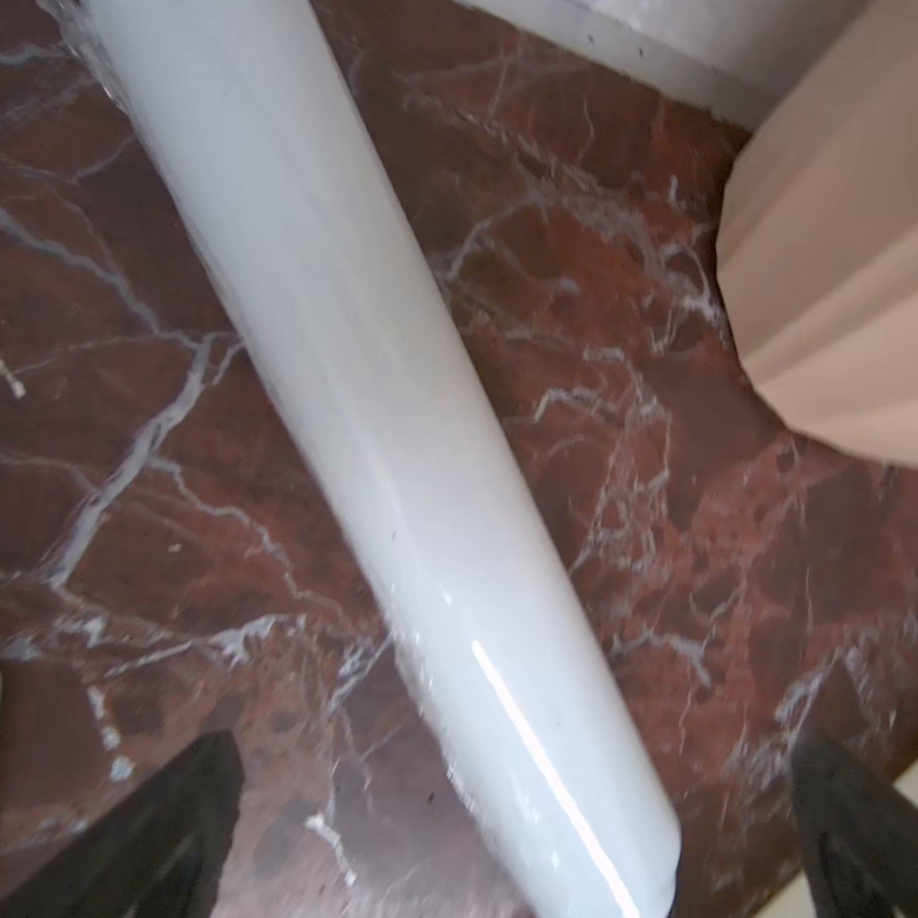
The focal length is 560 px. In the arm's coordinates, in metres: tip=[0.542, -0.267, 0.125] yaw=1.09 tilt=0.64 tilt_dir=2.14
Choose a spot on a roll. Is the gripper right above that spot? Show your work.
Roll: pixel (338, 364)
Where the gripper would land: (429, 655)
Error right in the image ≈ -0.026 m
Error up in the image ≈ 0.073 m
Image right, in the arm's axes = (cos(yaw), sin(yaw)) = (cos(1.09), sin(1.09)) = (0.462, 0.887)
Image up, in the arm's axes = (-sin(yaw), cos(yaw)) = (-0.887, 0.462)
Move = error right × image right + error up × image up = -0.026 × (0.462, 0.887) + 0.073 × (-0.887, 0.462) = (-0.077, 0.011) m
New position = tip + move = (0.542, -0.267) + (-0.077, 0.011) = (0.465, -0.256) m
Distance to move = √((-0.077)² + 0.011²) = 0.078 m
Lined up (within 0.02 m)? 0.078 ≥ 0.02, so no
